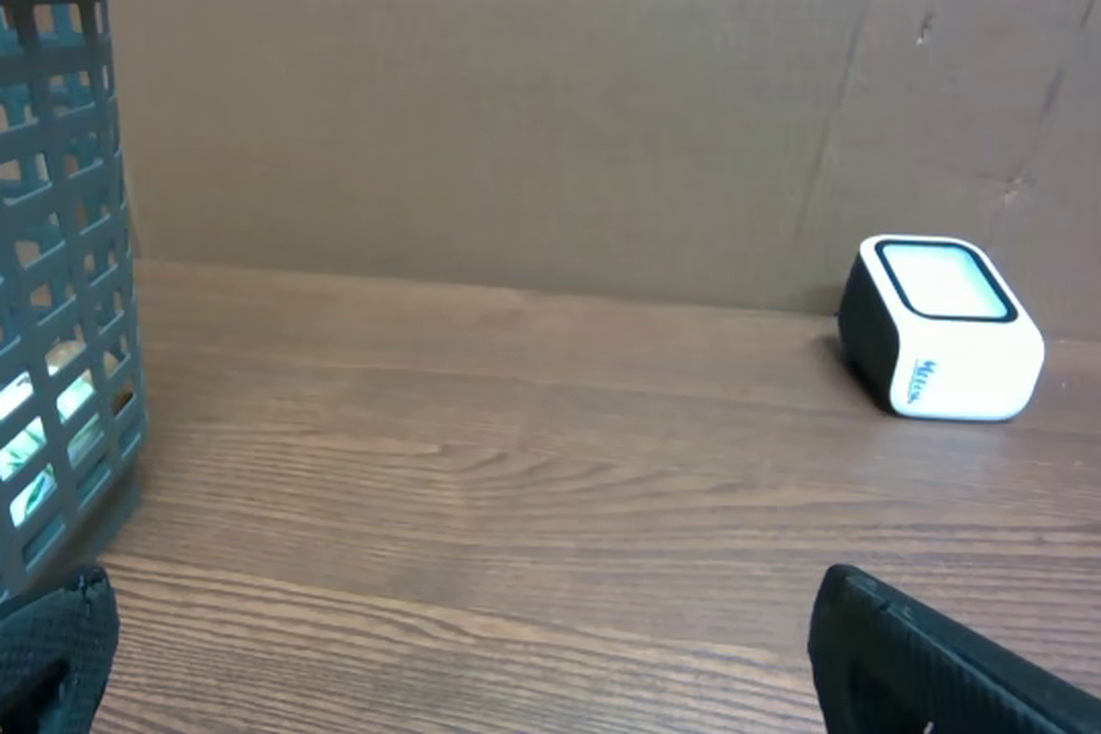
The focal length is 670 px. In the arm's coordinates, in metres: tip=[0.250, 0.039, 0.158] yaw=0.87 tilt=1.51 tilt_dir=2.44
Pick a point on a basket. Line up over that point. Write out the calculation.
Basket: pixel (9, 235)
Spot straight below the gripper: below the picture
Gap right in the picture ≈ -0.148 m
Gap up in the picture ≈ 0.147 m
Picture right, in the arm's axes = (cos(yaw), sin(yaw)) = (cos(0.87), sin(0.87)) = (0.645, 0.764)
Picture up, in the arm's axes = (-sin(yaw), cos(yaw)) = (-0.764, 0.645)
Move = gap right × picture right + gap up × picture up = -0.148 × (0.645, 0.764) + 0.147 × (-0.764, 0.645) = (-0.208, -0.018) m
Goal = tip + move = (0.250, 0.039) + (-0.208, -0.018) = (0.042, 0.021) m
Distance to move = √((-0.208)² + (-0.018)²) = 0.209 m
Lined up before moving (within 0.02 m)? 0.209 ≥ 0.02, so no
